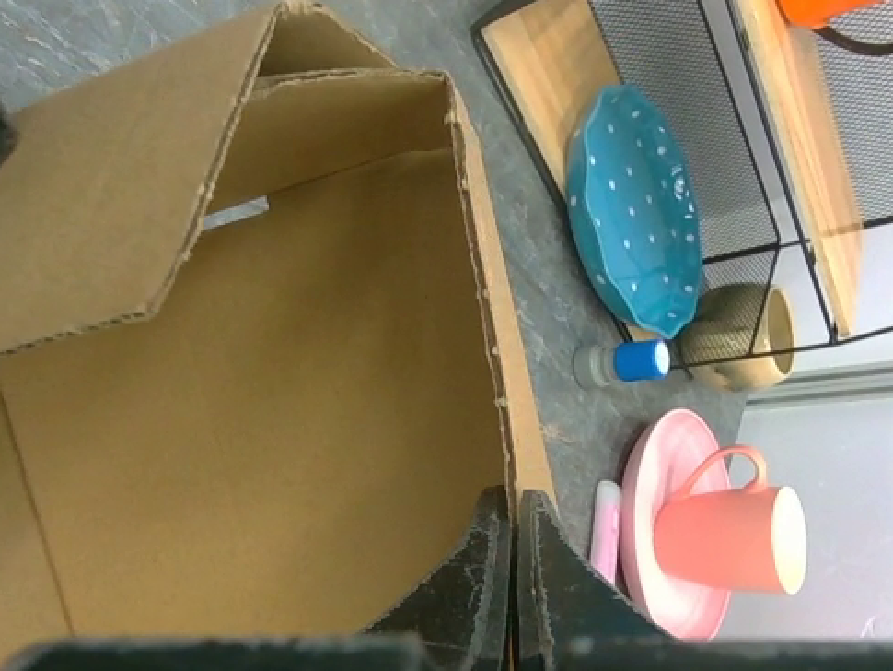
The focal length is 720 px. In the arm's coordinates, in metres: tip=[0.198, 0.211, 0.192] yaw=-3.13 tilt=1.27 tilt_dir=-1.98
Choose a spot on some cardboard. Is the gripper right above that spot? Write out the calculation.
Cardboard: at (267, 412)
Going straight down, the gripper lands at: (363, 512)
Gap right in the image ≈ -0.013 m
Gap up in the image ≈ 0.026 m
Image right, in the arm's axes = (cos(yaw), sin(yaw)) = (cos(-3.13), sin(-3.13)) = (-1.000, -0.012)
Image up, in the arm's axes = (-sin(yaw), cos(yaw)) = (0.012, -1.000)
Move = gap right × image right + gap up × image up = -0.013 × (-1.000, -0.012) + 0.026 × (0.012, -1.000) = (0.013, -0.026) m
Goal = tip + move = (0.198, 0.211) + (0.013, -0.026) = (0.211, 0.185) m
Distance to move = √(0.013² + (-0.026)²) = 0.029 m
Lined up (within 0.02 m)? 0.029 ≥ 0.02, so no
